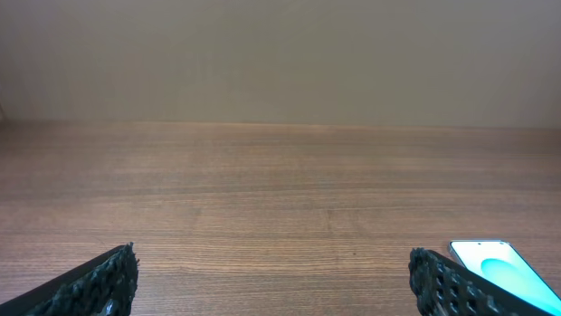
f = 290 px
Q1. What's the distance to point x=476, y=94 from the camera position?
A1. 61.3cm

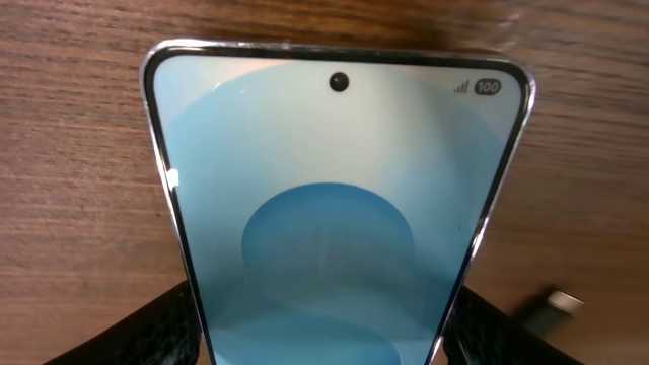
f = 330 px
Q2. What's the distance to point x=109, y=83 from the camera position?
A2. 6.8cm

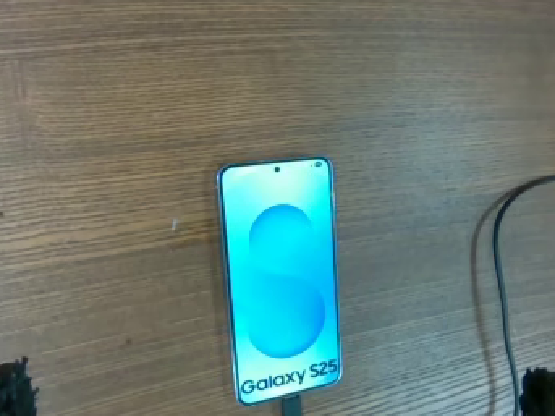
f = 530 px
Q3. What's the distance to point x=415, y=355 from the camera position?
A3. 36.8cm

